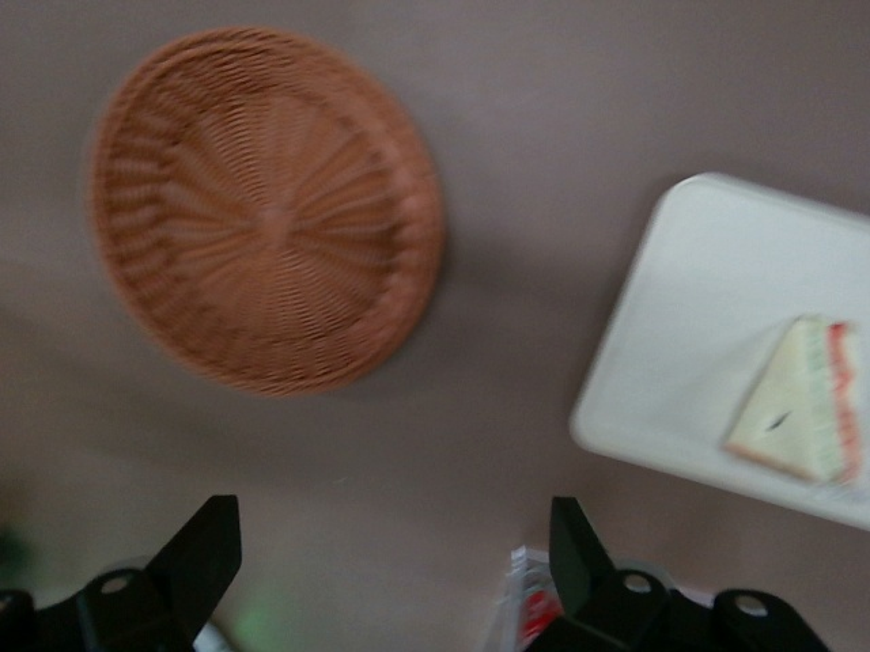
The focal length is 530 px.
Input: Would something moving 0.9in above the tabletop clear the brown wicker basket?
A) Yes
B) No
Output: B)
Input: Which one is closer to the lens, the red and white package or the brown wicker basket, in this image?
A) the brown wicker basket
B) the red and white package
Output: A)
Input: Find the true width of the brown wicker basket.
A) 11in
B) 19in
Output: A)
